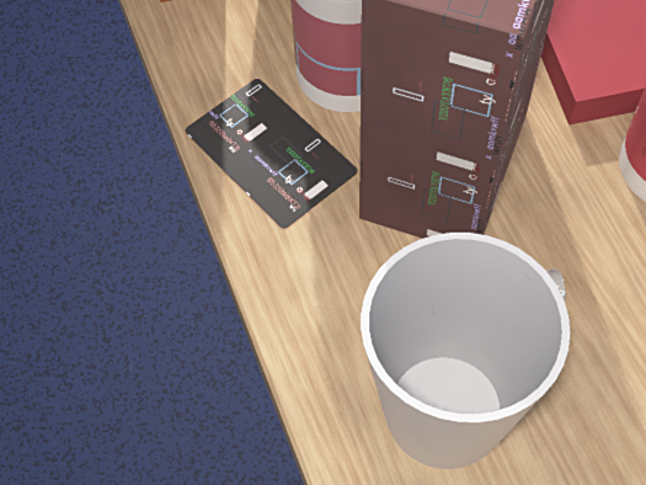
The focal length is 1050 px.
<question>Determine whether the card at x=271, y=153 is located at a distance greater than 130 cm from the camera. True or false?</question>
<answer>false</answer>
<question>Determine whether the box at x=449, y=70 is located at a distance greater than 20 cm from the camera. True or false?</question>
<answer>true</answer>
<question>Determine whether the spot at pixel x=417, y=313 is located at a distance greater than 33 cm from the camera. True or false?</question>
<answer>true</answer>
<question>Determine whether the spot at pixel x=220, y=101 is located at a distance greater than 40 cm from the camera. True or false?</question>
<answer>true</answer>
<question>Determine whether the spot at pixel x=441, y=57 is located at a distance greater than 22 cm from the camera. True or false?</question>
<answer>true</answer>
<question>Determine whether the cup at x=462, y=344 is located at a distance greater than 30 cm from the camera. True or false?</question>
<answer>true</answer>
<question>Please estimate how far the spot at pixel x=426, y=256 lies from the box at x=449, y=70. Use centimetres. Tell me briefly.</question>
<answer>Around 7.6 cm, point to point.</answer>
